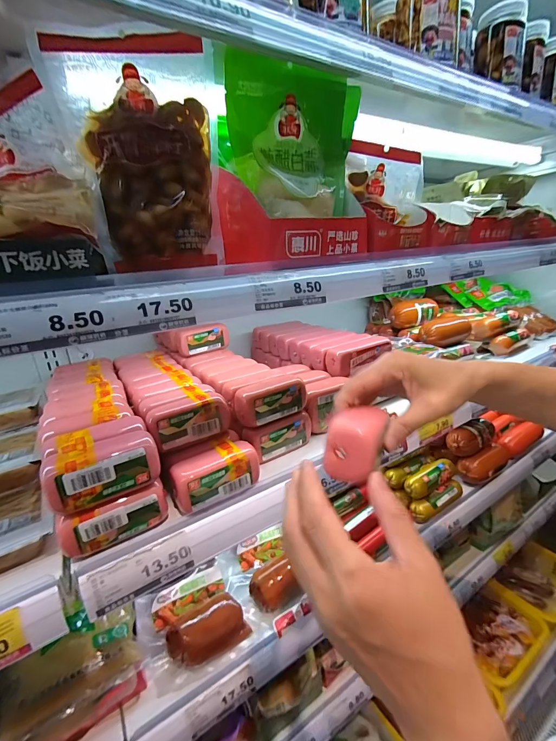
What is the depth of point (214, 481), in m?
0.362
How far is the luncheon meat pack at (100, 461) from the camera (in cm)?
33.8
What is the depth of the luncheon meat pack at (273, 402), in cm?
45.3
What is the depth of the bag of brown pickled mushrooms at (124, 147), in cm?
31.2
